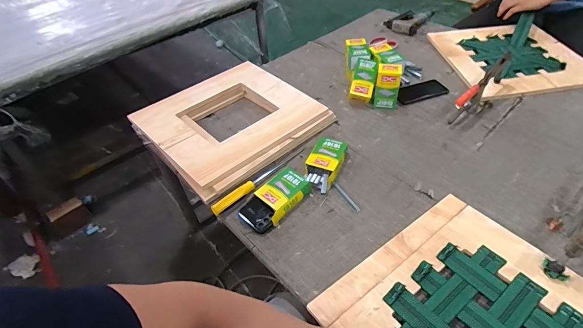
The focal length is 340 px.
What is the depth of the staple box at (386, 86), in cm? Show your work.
Edges: (390, 64), (384, 108)
Actual size across the line of sight ≈ 13.3 cm
Size in the image = √((390 - 384)² + (108 - 64)²) = 44 px
Depth = focal length · actual size / size in the image = 340 · 13.3 / 44 = 102.8 cm
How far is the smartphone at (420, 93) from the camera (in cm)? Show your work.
Edges: (397, 100), (446, 87)
Actual size across the line of sight ≈ 16.0 cm
Size in the image = √((446 - 397)² + (100 - 87)²) = 51 px
Depth = focal length · actual size / size in the image = 340 · 16.0 / 51 = 106.7 cm
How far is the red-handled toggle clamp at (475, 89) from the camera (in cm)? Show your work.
Edges: (447, 122), (509, 62)
Actual size across the line of sight ≈ 24.5 cm
Size in the image = √((509 - 447)² + (122 - 62)²) = 86 px
Depth = focal length · actual size / size in the image = 340 · 24.5 / 86 = 96.9 cm
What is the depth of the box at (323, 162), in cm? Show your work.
Edges: (346, 142), (320, 192)
Actual size across the line of sight ≈ 14.1 cm
Size in the image = √((346 - 320)² + (192 - 142)²) = 56 px
Depth = focal length · actual size / size in the image = 340 · 14.1 / 56 = 85.6 cm
